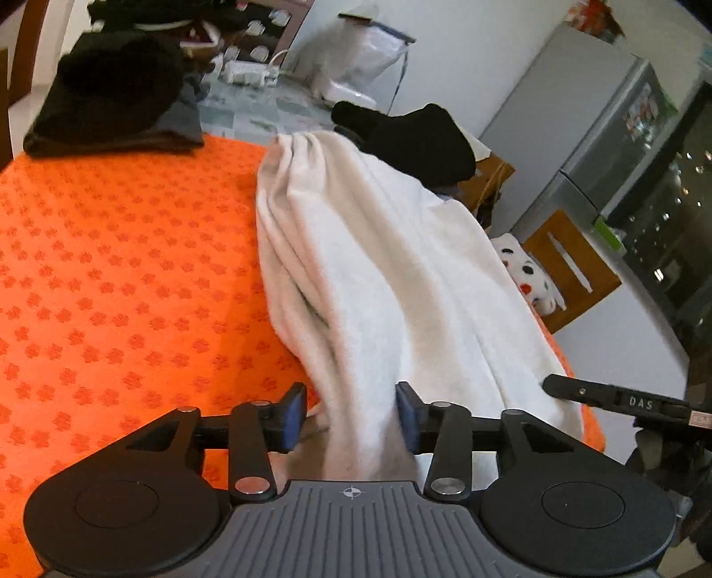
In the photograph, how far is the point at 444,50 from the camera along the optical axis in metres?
1.025

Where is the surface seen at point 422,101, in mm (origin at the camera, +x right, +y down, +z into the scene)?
(301, -903, 1212)

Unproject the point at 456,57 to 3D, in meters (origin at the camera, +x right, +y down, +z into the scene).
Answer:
(0.441, -1.077, 1.059)

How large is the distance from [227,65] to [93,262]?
724mm

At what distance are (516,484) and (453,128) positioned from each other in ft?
2.373

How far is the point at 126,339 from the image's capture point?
0.599 feet

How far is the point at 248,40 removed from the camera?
67.6 cm

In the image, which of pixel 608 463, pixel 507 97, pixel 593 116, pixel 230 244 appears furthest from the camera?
pixel 507 97

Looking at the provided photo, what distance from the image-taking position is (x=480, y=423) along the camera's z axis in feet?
0.317

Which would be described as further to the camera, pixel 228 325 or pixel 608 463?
pixel 228 325

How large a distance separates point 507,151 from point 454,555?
1.661m

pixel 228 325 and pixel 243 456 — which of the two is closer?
pixel 243 456

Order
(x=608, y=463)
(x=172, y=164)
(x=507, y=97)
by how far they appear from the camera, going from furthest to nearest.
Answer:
(x=507, y=97) > (x=172, y=164) > (x=608, y=463)

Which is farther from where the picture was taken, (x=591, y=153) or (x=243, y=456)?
(x=591, y=153)

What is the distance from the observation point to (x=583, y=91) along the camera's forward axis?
932 mm

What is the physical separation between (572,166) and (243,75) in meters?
1.248

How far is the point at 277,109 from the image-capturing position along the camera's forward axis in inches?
25.05

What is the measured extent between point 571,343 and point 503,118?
1231 millimetres

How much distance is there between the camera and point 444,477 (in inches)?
2.57

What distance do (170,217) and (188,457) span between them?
269mm

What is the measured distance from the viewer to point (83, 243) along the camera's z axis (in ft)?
0.673

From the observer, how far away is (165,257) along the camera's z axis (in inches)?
9.46

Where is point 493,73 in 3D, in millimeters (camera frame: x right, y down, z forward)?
(651, -1099, 1148)
